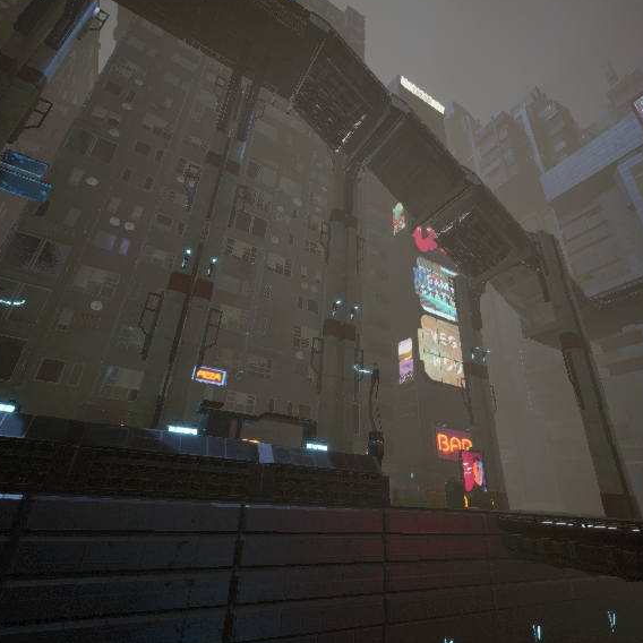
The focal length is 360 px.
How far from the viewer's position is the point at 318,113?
79.5 feet

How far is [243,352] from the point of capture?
25.6 meters

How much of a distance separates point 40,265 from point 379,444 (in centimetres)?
2113

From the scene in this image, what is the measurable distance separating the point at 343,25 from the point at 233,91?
39038 mm

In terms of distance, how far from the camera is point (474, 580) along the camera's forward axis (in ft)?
52.8

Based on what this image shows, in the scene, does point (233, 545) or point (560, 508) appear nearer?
point (233, 545)

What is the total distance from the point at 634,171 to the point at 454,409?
34.0 meters

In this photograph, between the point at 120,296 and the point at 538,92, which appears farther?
the point at 538,92

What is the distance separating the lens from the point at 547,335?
30.9 m

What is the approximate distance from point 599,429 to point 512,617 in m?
10.5

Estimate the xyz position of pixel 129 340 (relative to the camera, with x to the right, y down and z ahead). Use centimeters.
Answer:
(-1245, 116, 2379)

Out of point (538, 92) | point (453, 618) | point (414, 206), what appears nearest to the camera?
point (453, 618)

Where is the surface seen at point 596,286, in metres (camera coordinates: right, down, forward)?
(32.70, -4.18, 42.49)

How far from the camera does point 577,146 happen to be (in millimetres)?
66419

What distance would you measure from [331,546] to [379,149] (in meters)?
25.0

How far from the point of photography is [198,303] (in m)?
18.7

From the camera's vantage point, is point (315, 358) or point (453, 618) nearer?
point (453, 618)

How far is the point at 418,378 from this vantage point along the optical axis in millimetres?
32956

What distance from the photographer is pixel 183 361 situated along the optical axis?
57.1 feet

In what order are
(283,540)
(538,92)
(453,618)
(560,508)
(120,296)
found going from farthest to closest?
(538,92)
(560,508)
(120,296)
(453,618)
(283,540)

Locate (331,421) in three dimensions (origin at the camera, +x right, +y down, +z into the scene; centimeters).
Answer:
(54, 550, 2022)

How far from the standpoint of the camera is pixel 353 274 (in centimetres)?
2510

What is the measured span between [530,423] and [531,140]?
5227cm
